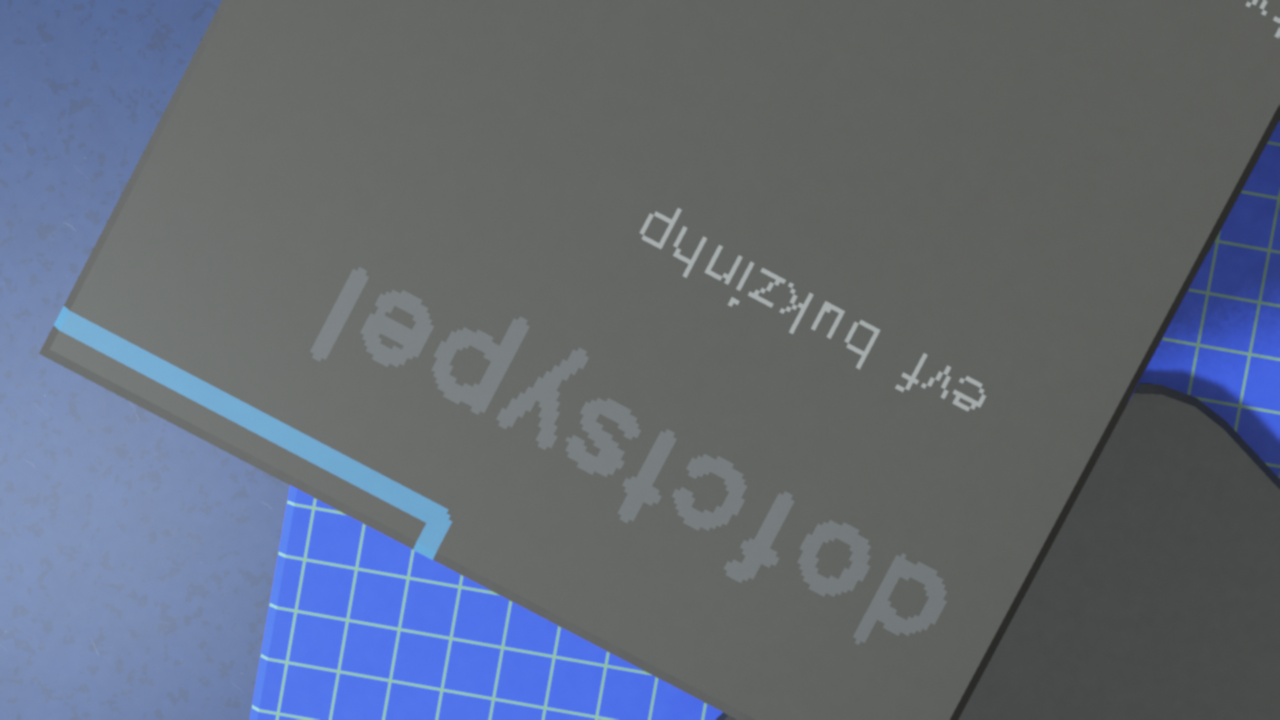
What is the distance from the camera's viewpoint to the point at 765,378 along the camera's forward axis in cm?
11.3

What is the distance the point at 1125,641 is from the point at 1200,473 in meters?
0.038

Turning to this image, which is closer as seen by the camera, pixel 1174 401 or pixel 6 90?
pixel 1174 401

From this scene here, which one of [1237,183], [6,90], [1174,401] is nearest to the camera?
[1237,183]

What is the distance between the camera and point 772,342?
11.3 cm

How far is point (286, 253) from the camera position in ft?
0.369

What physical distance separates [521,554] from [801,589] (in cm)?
2.0

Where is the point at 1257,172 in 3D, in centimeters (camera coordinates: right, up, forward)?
(13.0, 4.0, 33.3)

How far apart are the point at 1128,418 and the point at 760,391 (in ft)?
0.757

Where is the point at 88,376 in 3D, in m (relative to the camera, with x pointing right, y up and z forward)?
(-0.040, -0.001, 0.113)

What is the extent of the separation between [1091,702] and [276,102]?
260 millimetres

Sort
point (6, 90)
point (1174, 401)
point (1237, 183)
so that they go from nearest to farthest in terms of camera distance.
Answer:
point (1237, 183)
point (1174, 401)
point (6, 90)

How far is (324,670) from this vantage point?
1.100 ft

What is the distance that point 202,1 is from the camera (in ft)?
4.104

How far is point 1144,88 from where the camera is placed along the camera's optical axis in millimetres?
112

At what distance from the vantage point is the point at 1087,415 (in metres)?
0.113

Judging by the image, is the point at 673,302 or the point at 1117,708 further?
the point at 1117,708

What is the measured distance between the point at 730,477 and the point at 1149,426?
233 millimetres

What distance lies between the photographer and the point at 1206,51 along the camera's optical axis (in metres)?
0.112

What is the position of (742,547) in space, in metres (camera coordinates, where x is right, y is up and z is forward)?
(0.007, -0.013, 0.113)

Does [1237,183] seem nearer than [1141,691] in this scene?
Yes

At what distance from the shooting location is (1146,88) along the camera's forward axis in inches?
4.42
